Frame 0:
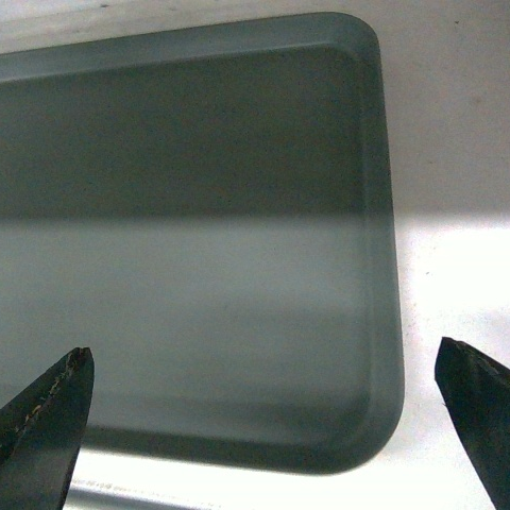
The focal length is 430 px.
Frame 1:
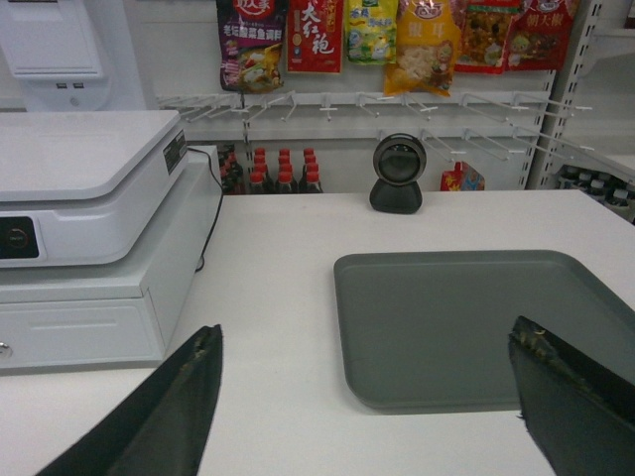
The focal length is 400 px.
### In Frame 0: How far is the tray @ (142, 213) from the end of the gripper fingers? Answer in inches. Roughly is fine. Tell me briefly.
Around 6 inches to the tray @ (142, 213).

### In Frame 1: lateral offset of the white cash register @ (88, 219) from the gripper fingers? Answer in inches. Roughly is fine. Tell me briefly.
Maybe 8 inches left.

